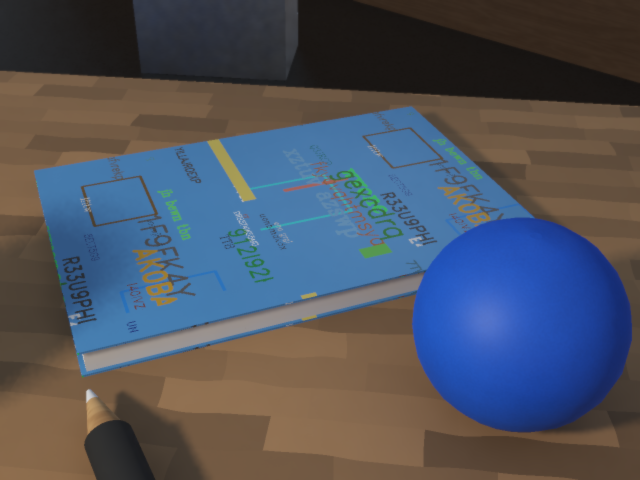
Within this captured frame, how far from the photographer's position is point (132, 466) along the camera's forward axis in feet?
0.837

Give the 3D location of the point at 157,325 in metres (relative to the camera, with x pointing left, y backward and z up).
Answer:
(0.061, -0.315, -0.032)

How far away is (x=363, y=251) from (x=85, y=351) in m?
0.122

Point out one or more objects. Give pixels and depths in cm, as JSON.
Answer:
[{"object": "book", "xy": [255, 231], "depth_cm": 36.7}]

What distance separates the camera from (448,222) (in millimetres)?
375

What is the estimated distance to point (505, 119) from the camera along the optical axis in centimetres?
48.7

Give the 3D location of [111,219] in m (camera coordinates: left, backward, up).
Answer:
(0.093, -0.374, 0.009)

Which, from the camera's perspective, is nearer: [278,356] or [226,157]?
[278,356]

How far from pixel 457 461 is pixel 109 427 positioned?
0.114 metres

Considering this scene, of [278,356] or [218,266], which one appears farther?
[218,266]

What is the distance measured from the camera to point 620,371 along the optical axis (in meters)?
0.265

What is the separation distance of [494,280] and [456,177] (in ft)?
0.529

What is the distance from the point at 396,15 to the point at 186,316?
3.124 metres

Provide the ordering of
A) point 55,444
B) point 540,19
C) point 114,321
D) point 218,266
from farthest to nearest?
point 540,19
point 218,266
point 114,321
point 55,444

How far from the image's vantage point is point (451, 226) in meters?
0.373

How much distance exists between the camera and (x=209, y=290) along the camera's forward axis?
333 millimetres

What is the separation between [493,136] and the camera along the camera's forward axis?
0.470m

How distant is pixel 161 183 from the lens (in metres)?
0.400
